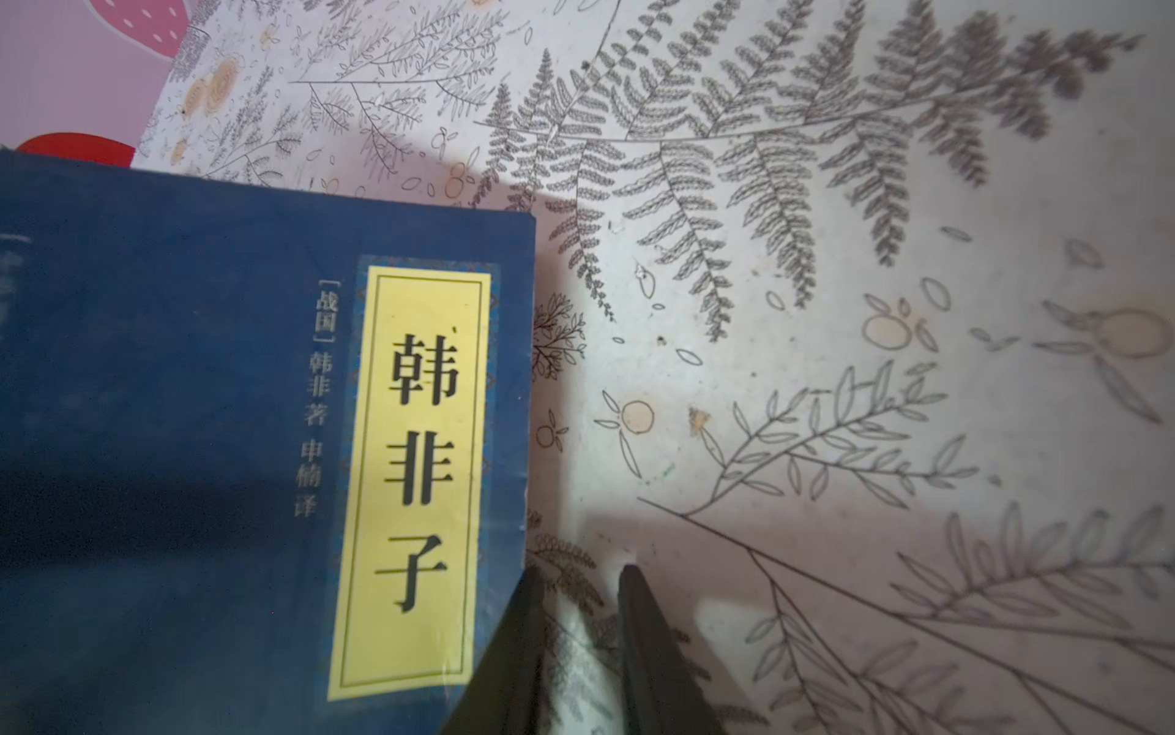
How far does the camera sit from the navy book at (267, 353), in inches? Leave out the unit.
3.7
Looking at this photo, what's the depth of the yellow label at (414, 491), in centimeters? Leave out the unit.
9.7
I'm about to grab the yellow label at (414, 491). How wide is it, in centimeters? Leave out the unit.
3.0
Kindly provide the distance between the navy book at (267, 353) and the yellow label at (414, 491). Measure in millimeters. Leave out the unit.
45
